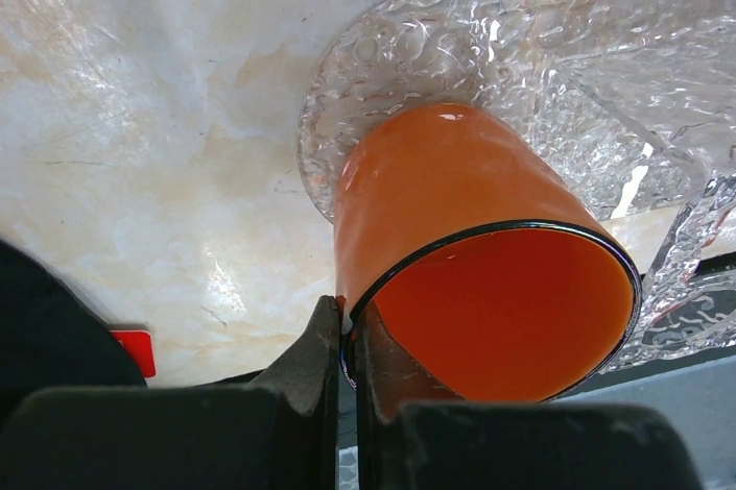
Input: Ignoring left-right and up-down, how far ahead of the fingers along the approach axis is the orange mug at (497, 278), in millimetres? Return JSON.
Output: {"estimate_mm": 25}
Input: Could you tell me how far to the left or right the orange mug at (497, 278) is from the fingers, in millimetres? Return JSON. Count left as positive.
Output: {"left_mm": -58}
